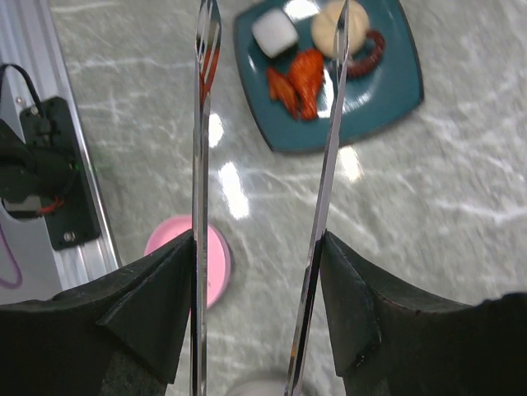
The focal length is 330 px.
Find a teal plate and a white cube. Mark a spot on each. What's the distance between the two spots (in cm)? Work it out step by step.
Teal plate: at (387, 99), depth ≈ 34.2 cm
White cube: at (274, 33), depth ≈ 34.3 cm
Offset in the image plane ≈ 13.9 cm
Depth offset = 34.3 - 34.2 = 0.1 cm
Straight-line distance = √(offset in the image plane² + depth offset²) = √(13.9² + 0.1²) = 13.9 cm
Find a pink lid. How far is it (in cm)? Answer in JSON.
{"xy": [212, 268], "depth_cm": 38.0}
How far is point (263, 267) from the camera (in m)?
0.384
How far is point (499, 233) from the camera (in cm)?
33.8
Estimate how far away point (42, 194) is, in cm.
38.4
